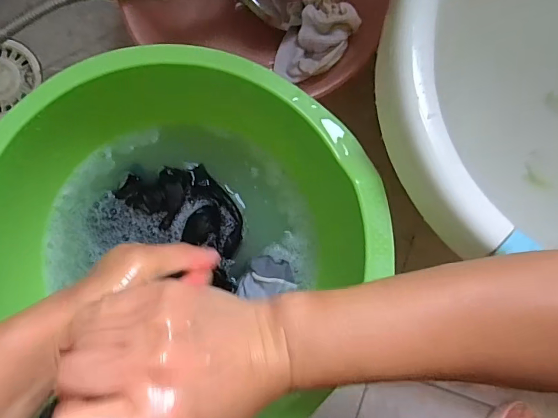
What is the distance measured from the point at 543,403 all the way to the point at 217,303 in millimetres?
592

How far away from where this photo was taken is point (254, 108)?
1.615ft

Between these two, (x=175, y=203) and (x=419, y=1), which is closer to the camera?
(x=419, y=1)

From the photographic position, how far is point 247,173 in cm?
50.5

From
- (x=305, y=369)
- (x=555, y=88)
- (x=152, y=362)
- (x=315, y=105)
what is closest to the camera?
(x=152, y=362)

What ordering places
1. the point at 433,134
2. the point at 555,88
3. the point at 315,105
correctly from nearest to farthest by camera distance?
1. the point at 433,134
2. the point at 315,105
3. the point at 555,88

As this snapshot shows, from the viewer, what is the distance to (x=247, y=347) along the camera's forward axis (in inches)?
8.08

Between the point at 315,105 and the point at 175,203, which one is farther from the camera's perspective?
the point at 175,203

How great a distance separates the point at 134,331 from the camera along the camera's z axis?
0.609 ft

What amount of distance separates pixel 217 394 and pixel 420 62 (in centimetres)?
30.0

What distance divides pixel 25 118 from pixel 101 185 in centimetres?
11.9

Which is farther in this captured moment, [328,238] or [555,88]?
[555,88]

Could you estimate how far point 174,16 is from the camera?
0.585 meters

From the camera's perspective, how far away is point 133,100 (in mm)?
469

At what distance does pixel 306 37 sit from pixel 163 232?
0.310 m

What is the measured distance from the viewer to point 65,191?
0.461m

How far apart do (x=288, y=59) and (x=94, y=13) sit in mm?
275

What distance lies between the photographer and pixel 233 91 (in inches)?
19.21

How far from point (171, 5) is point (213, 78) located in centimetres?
17.5

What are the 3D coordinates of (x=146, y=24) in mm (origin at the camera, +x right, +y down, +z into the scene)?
(-187, -259, 580)

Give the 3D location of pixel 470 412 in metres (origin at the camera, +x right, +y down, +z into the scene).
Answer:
(0.246, 0.264, 0.548)

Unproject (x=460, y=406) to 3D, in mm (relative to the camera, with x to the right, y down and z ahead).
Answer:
(234, 258, 549)

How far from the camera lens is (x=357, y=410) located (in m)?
0.529
